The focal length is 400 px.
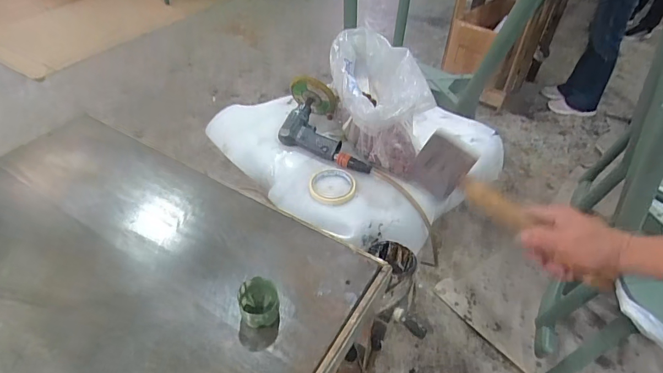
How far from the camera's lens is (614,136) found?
79.90 inches

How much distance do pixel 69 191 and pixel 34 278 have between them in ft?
0.584

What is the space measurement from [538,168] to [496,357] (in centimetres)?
101.8

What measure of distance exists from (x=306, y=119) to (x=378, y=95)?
0.588 feet

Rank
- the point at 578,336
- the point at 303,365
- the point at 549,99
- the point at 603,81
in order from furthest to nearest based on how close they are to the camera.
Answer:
the point at 549,99 > the point at 603,81 > the point at 578,336 > the point at 303,365

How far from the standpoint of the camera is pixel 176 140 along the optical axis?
183.9cm

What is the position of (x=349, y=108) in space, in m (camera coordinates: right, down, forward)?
(0.035, -0.147, 0.751)

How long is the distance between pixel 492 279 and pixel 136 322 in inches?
48.96

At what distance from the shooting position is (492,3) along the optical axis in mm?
2283

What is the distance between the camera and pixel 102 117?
6.361 ft

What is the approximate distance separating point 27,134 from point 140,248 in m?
1.629

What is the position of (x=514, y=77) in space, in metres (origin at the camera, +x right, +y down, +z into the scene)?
(1.040, -0.623, 2.281)

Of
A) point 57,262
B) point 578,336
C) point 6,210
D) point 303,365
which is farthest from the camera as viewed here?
point 578,336

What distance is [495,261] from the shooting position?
1501mm

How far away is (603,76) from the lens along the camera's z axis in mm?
2083

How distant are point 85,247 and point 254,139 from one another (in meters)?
0.406

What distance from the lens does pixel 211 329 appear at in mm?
567

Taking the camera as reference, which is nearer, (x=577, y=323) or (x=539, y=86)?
(x=577, y=323)

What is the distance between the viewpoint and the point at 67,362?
0.530m

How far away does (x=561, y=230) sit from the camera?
0.468m

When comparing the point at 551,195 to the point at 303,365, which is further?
the point at 551,195

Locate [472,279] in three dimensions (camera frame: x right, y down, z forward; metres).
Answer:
(0.512, 0.336, 1.450)

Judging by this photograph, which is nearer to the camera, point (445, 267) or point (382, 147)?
point (382, 147)
